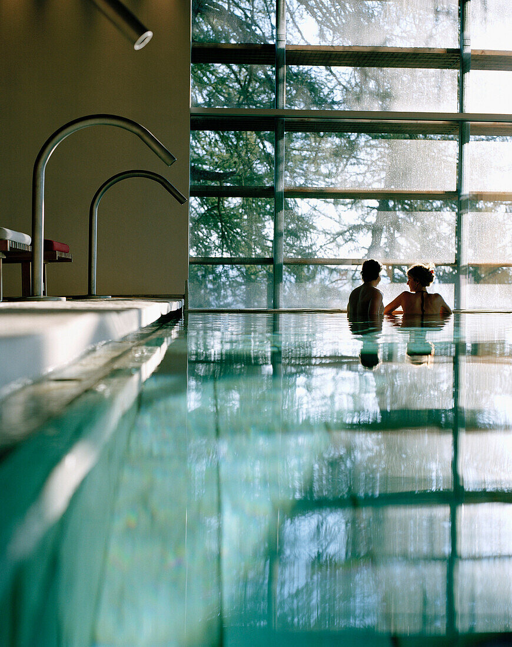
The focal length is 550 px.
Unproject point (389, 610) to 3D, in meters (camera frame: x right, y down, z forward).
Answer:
(0.05, 0.11, 0.22)

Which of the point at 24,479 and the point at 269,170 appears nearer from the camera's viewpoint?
the point at 24,479

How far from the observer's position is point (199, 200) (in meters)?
6.73

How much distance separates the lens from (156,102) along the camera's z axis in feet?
21.2

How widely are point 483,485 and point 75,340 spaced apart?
24.7 inches

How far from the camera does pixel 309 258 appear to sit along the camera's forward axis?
6.86m

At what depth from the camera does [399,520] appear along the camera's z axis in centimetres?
29

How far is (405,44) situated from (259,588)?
7.82m

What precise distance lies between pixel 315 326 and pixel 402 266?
14.4ft

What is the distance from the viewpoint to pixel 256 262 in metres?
6.81

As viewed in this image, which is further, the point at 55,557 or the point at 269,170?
the point at 269,170

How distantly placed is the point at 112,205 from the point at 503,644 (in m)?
6.63

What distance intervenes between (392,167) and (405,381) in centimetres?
664

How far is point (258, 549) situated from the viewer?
0.26m

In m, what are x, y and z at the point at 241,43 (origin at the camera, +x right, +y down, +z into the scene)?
(-0.18, -3.46, 6.73)

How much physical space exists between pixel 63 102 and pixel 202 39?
1.86 m

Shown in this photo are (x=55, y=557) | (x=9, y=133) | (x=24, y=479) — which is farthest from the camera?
(x=9, y=133)

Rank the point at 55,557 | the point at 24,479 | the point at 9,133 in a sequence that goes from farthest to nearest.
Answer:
the point at 9,133 > the point at 24,479 > the point at 55,557

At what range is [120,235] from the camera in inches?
254

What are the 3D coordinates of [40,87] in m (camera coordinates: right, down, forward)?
(-2.51, -2.74, 6.35)

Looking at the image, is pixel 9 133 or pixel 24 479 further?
pixel 9 133

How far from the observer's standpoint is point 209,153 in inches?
265

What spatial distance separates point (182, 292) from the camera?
21.7ft
